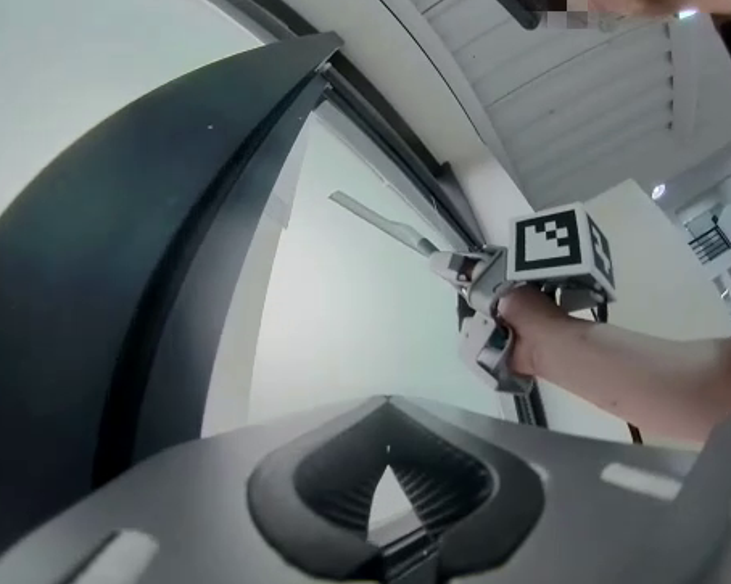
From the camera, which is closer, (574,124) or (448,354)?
(448,354)

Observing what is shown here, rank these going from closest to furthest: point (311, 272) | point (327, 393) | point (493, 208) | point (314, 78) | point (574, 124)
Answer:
point (327, 393) → point (311, 272) → point (314, 78) → point (493, 208) → point (574, 124)

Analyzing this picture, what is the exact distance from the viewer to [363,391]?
0.287 m

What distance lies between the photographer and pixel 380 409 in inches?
3.80

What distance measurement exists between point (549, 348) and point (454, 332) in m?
0.440

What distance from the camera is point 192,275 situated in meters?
0.121

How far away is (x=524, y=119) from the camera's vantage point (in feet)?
4.104

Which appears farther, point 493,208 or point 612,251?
point 493,208

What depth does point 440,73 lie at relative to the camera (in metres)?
0.939

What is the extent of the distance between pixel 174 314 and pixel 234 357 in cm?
10.2

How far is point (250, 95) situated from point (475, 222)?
3.335ft

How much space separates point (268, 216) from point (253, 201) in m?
0.120

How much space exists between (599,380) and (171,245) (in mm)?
270

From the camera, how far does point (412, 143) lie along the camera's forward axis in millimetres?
1191

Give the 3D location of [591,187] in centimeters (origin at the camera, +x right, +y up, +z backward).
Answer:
(211.0, 99.2, -161.3)

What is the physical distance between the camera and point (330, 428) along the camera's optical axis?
0.079 metres

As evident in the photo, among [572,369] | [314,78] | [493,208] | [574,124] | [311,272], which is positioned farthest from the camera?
[574,124]

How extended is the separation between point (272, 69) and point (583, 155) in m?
2.389

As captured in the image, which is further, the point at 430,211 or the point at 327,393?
the point at 430,211

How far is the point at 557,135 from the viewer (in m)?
1.295

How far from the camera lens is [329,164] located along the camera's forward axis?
1.498 feet

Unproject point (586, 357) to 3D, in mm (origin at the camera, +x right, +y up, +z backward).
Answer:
(157, -50, -131)

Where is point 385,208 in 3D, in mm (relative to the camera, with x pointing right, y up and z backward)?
(47, 206, -576)
